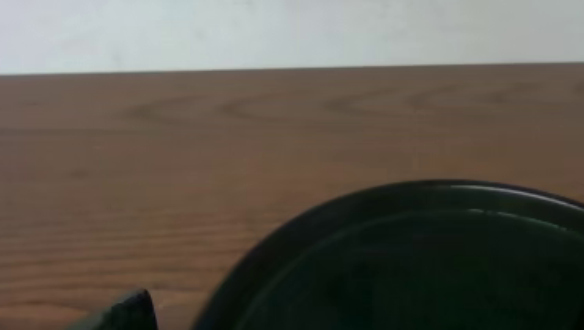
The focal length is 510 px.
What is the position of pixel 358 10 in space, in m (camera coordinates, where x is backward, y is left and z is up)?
(-0.607, -0.082, 0.188)

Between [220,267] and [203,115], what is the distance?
21.0cm

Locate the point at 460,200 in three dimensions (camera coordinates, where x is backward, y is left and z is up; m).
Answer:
(-0.392, -0.134, -0.028)

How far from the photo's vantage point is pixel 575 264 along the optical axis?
1.118 feet

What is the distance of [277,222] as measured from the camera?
0.386 m

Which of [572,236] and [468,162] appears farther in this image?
[468,162]

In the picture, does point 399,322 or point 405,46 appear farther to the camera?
point 405,46

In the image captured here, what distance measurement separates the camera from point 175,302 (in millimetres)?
323

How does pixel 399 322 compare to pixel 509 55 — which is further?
pixel 509 55

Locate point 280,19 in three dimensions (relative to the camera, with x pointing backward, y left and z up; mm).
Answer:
(-600, 12, 171)

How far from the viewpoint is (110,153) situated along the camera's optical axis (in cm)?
45.9

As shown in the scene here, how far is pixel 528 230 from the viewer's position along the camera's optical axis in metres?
0.371

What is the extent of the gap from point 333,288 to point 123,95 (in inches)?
13.18

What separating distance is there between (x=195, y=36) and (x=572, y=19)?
0.506m

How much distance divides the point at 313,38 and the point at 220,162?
0.792ft

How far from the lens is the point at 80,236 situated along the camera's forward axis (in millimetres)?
372

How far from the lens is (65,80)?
0.575 m

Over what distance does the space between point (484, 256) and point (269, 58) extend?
0.375m

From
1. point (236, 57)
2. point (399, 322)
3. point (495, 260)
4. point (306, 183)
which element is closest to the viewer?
point (399, 322)

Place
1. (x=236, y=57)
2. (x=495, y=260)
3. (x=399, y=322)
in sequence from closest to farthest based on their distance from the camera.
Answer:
(x=399, y=322)
(x=495, y=260)
(x=236, y=57)

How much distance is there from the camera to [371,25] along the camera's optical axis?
24.43 inches

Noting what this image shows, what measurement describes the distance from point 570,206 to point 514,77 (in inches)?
12.13

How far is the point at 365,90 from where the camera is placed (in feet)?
1.906
